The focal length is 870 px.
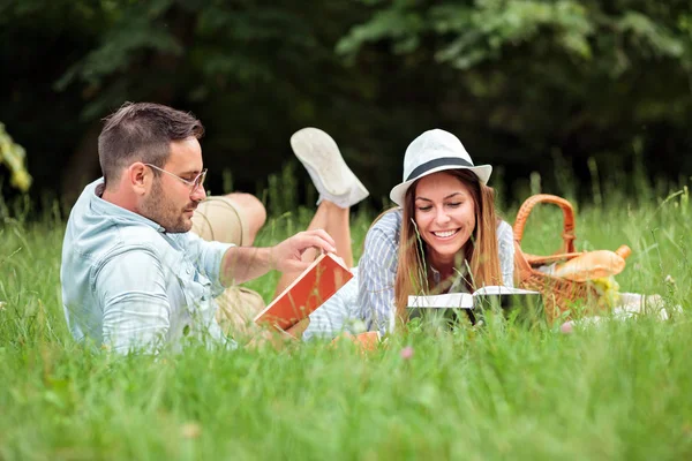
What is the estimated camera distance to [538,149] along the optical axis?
44.7 feet

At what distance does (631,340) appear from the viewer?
8.10ft

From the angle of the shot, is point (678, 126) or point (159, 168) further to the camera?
point (678, 126)

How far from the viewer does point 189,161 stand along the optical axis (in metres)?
3.15

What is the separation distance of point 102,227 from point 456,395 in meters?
1.41

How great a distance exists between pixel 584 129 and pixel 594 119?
170cm

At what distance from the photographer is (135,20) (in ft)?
28.7

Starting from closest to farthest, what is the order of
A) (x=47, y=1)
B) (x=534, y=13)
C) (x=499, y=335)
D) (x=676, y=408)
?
1. (x=676, y=408)
2. (x=499, y=335)
3. (x=534, y=13)
4. (x=47, y=1)

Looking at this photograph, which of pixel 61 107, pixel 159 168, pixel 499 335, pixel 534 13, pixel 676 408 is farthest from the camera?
pixel 61 107

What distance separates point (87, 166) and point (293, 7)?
3715 mm

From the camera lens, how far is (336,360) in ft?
7.72

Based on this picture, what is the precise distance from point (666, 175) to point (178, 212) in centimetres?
1195

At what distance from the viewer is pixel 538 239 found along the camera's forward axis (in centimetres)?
513

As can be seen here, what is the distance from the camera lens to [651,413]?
195cm

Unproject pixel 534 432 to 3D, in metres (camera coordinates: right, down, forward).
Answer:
(0.39, 0.42, 1.79)

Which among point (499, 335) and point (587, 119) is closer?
point (499, 335)

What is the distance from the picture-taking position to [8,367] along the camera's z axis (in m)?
2.49

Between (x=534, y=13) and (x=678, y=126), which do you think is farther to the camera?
(x=678, y=126)

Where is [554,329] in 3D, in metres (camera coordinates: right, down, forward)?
(0.68, 0.32, 2.85)

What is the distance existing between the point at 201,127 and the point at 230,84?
27.2ft

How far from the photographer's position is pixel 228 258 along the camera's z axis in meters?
3.57

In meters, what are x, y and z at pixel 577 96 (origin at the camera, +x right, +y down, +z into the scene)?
(3.28, -1.90, 12.28)

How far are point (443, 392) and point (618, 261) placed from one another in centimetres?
190
